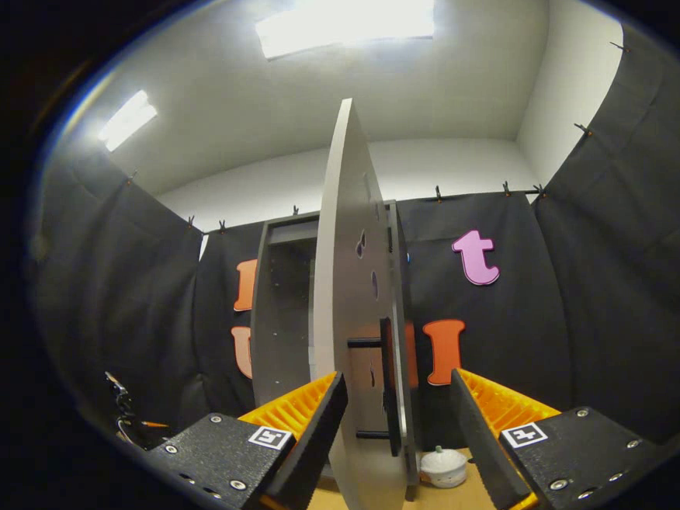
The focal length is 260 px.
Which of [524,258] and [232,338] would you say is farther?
[232,338]

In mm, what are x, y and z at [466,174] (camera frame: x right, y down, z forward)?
(1009, -772, 1764)

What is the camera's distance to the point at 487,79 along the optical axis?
4.133ft

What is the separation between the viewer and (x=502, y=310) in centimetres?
91.8

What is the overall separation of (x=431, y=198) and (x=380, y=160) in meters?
0.984

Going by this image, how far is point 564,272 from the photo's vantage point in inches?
31.04

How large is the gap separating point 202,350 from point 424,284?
1.323m

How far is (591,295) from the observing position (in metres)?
0.592

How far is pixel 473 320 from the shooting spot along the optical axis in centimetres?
96.6

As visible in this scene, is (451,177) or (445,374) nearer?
(445,374)

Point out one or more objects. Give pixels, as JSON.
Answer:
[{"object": "pale grey cabinet door", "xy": [352, 346]}]

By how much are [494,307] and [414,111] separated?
1.942m

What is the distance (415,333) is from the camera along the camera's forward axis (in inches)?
41.20

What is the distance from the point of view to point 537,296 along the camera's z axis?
84.8 centimetres

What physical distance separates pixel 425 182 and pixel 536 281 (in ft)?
4.191

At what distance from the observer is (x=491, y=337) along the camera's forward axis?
0.898 m

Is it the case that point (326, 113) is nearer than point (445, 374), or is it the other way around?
point (445, 374)

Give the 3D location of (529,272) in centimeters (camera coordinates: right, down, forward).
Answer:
(86.8, 9.0, 91.0)
